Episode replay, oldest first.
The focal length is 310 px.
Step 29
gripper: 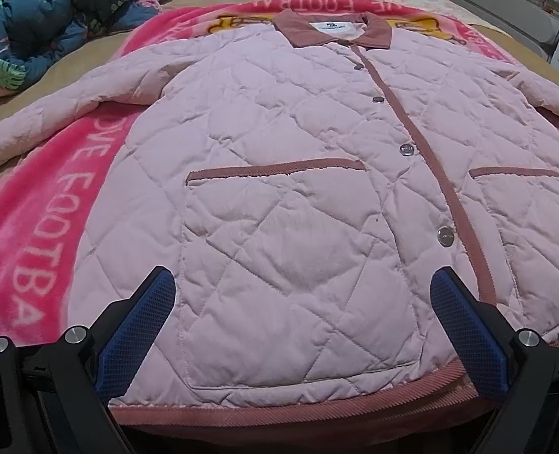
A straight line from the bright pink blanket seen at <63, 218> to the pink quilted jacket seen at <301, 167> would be 22.5 centimetres long.
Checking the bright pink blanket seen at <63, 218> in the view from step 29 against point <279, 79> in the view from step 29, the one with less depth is the bright pink blanket seen at <63, 218> in the view from step 29.
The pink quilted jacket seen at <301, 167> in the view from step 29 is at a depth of 20.7 centimetres.
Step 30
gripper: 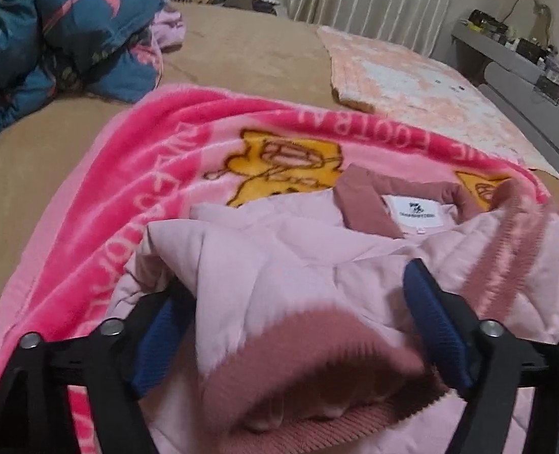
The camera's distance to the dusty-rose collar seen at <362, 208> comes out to 34.4 centimetres.
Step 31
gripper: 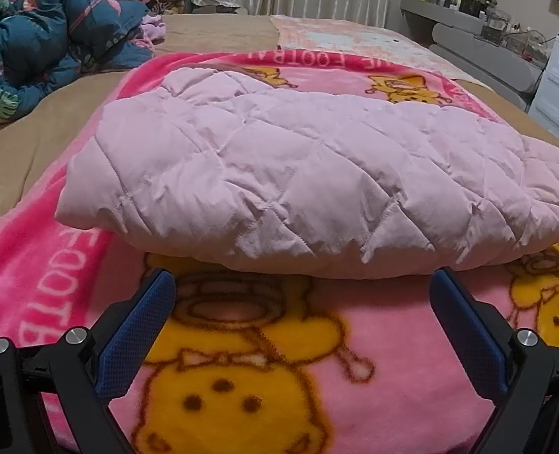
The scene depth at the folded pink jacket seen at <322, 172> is 23.7 centimetres.
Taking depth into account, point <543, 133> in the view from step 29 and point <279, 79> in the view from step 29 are 30.4 centimetres apart.
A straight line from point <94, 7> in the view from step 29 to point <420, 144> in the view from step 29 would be 94.0 centimetres long.
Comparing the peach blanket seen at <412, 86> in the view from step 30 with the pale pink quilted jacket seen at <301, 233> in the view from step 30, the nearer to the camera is the pale pink quilted jacket.
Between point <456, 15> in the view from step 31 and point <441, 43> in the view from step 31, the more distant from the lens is point <441, 43> in the view from step 31.
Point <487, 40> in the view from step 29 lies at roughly 56.1 centimetres from the camera.
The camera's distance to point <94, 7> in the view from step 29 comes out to 61.2 centimetres.
